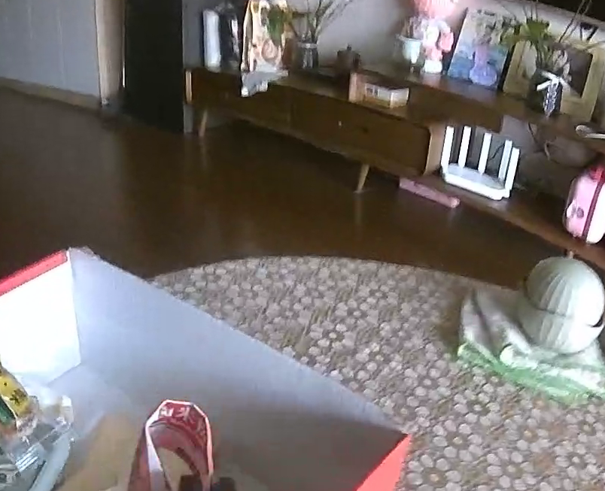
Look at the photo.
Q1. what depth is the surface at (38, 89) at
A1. Around 332 centimeters.

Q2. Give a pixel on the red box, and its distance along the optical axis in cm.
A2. (266, 386), 31 centimeters

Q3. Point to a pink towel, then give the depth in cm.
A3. Not found.

